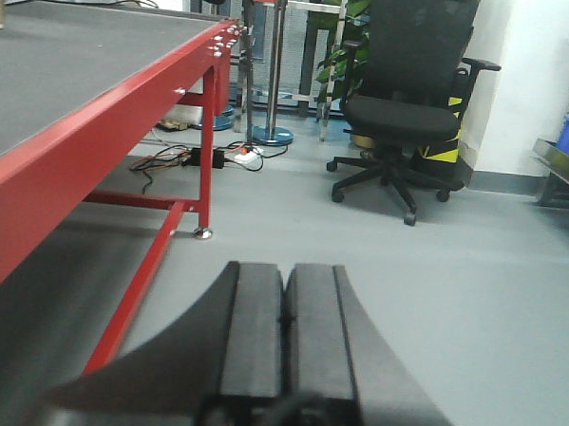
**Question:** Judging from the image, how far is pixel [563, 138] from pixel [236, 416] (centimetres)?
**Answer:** 253.7 cm

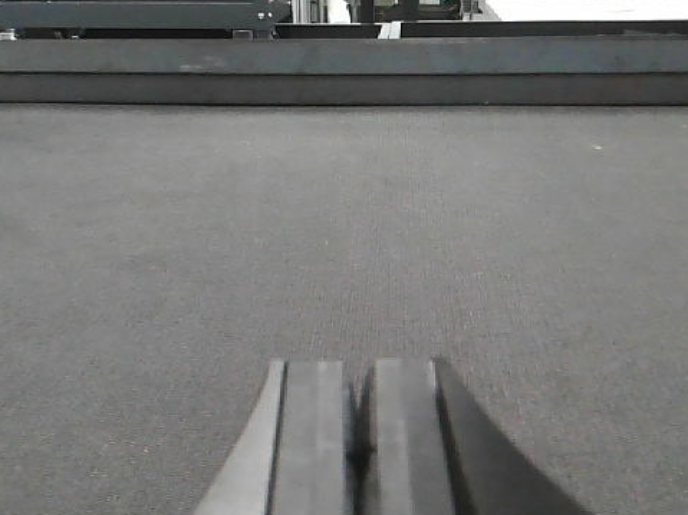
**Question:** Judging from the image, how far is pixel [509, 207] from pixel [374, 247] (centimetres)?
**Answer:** 13.7 cm

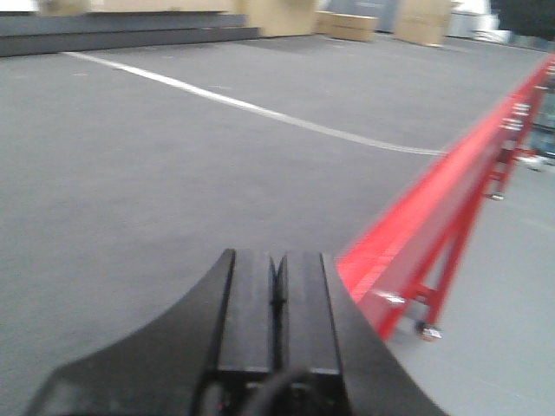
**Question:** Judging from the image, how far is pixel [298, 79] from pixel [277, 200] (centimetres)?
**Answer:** 65.2 cm

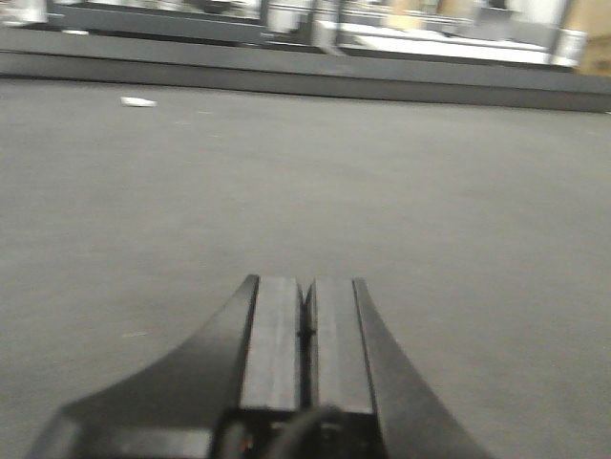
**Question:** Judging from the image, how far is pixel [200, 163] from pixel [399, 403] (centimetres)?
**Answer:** 53.1 cm

